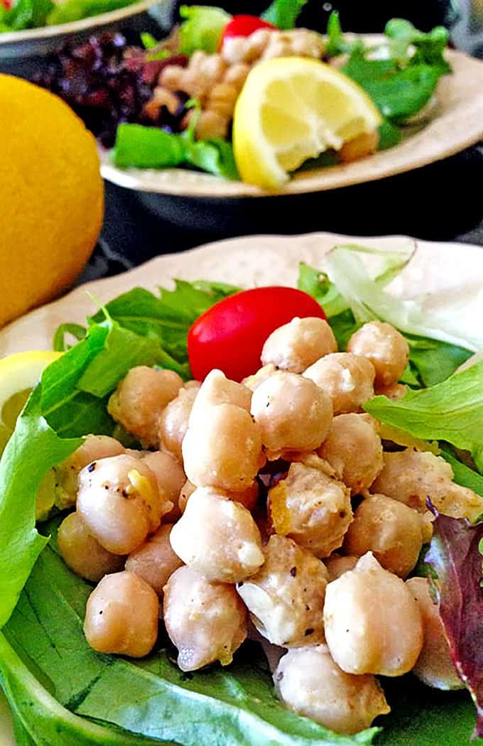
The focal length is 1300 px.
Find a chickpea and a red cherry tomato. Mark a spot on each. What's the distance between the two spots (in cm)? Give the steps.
Chickpea: at (373, 621), depth ~ 15.8 cm
Red cherry tomato: at (243, 330), depth ~ 19.9 cm
Gap in the image plane ~ 4.0 cm
Depth gap = 19.9 - 15.8 = 4.1 cm
Total distance = sqrt(gap in the image plane**2 + depth gap**2) = sqrt(4.0**2 + 4.1**2) = 5.7 cm
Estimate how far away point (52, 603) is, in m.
0.171
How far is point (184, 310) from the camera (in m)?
0.215
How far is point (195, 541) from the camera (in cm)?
16.3
